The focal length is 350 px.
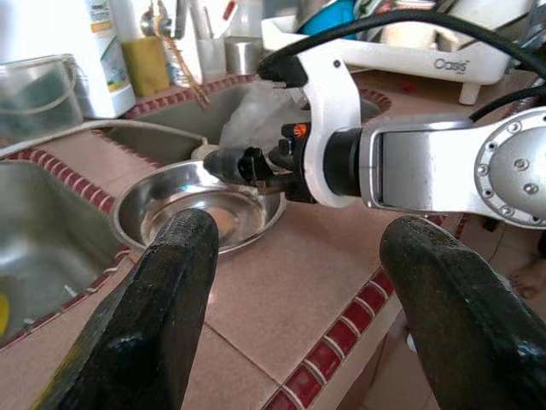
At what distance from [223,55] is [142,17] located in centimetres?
16.5

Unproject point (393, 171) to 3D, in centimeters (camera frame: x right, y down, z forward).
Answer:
(6.9, -1.8, 20.1)

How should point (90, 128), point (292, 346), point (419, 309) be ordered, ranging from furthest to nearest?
point (90, 128), point (292, 346), point (419, 309)

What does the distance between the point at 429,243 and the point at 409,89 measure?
2.014ft

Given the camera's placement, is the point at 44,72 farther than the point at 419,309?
Yes

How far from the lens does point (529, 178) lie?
6.38 inches

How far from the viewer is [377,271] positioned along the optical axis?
0.836 ft

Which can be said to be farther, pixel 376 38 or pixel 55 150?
pixel 376 38

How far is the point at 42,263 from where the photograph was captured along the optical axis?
19.03 inches

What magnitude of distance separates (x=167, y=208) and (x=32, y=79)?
0.280 m

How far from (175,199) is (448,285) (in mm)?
294

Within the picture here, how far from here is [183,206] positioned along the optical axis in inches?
12.87

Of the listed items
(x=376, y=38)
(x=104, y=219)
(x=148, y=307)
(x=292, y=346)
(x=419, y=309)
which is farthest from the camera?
(x=376, y=38)

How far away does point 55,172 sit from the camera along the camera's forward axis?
0.412 meters

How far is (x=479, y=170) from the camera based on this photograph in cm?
17.5

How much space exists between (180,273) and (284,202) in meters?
0.230

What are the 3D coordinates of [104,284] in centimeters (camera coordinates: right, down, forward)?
(-12.6, 6.0, 25.4)

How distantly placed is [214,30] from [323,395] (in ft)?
2.259

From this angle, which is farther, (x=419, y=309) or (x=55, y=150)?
(x=55, y=150)

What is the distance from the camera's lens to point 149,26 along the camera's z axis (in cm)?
61.1

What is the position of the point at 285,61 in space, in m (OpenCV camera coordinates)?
(0.006, -0.088, 0.214)

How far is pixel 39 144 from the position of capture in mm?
461

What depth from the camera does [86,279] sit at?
454 mm
